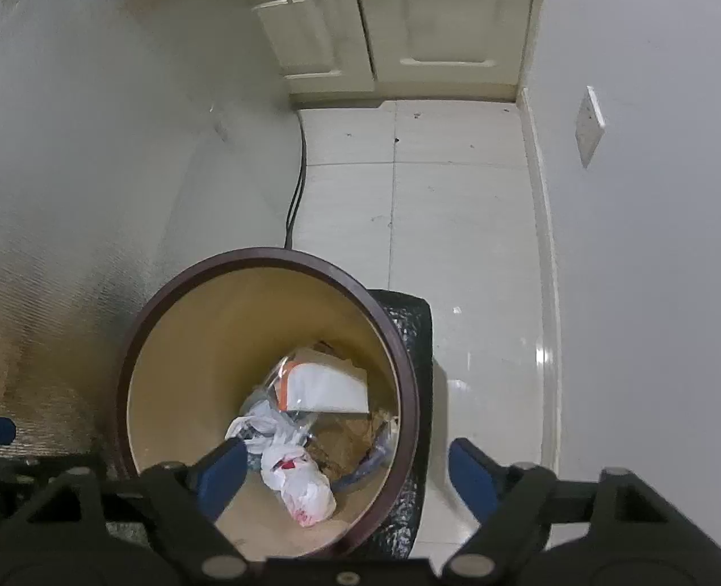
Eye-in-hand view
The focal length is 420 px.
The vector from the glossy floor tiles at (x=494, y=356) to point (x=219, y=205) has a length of 54.5 cm.
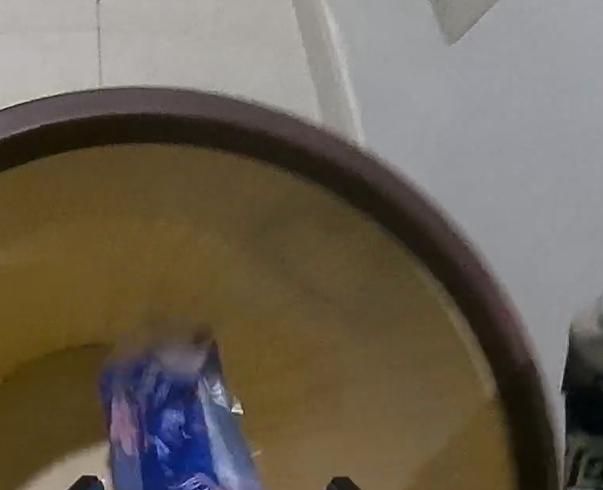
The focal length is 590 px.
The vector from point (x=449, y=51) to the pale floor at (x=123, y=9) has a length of 45.8 cm.
